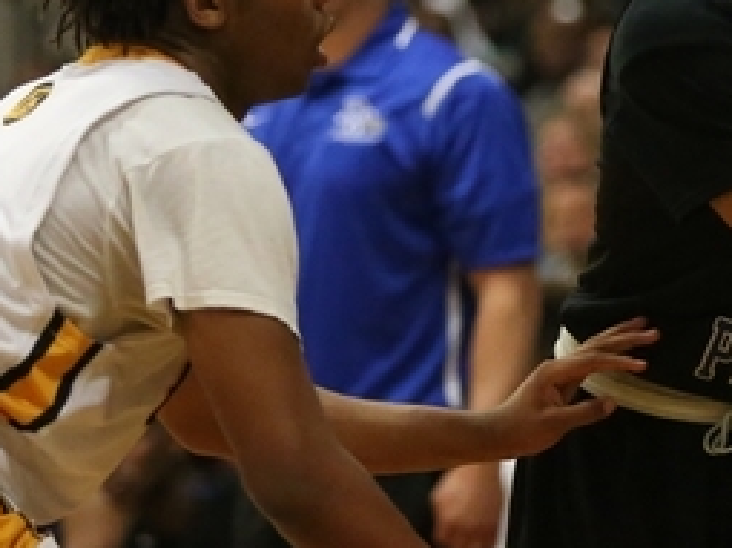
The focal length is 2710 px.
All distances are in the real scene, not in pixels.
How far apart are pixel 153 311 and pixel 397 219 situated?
98.7 inches

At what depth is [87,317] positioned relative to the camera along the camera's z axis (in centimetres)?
380

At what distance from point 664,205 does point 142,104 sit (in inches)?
36.0

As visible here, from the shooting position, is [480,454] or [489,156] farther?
[489,156]

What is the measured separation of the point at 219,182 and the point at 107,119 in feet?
0.67

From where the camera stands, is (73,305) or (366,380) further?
(366,380)

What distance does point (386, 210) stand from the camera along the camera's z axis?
6225 millimetres

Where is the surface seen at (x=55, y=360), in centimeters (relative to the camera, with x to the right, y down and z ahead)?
(-43, 12, 379)

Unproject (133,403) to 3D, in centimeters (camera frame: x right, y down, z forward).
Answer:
(-33, 18, 393)

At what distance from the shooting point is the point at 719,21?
4.19m

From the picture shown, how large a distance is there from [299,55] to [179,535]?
15.0 feet

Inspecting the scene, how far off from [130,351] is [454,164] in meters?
2.46

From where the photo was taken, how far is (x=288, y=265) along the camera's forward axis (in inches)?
146

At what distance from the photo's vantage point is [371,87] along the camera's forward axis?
6.33 metres

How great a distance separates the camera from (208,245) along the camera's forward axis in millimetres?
3645

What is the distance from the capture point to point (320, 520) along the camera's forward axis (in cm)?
368

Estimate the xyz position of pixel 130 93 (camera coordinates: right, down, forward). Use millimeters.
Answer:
(-326, -251, 3791)

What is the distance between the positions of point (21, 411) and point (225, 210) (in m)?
0.42

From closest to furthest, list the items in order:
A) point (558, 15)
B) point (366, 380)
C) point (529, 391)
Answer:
point (529, 391) < point (366, 380) < point (558, 15)

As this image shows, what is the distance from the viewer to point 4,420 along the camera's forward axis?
380 cm

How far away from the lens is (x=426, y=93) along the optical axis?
6.28 meters

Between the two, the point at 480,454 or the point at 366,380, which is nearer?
the point at 480,454

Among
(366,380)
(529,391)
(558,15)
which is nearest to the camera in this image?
(529,391)
